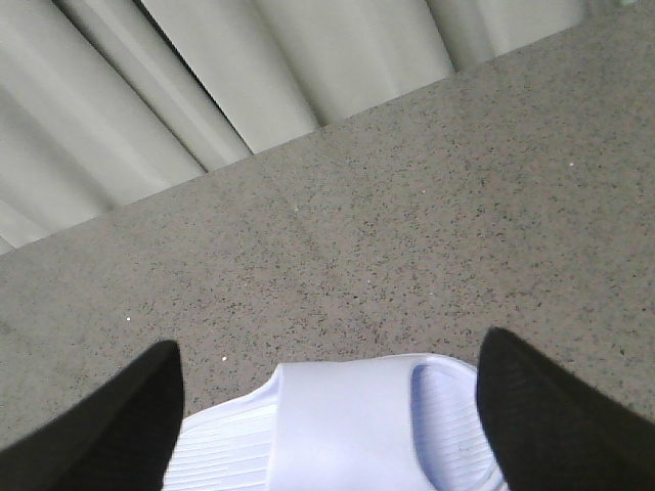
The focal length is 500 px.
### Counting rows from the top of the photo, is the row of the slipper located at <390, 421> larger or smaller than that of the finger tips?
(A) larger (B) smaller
(A)

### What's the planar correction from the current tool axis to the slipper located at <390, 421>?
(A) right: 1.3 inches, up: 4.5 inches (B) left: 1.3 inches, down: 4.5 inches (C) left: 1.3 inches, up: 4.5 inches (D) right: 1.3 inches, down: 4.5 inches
(D)

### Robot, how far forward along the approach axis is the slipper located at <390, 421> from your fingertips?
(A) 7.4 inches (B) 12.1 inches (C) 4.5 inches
(C)

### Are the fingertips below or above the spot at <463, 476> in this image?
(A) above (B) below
(A)

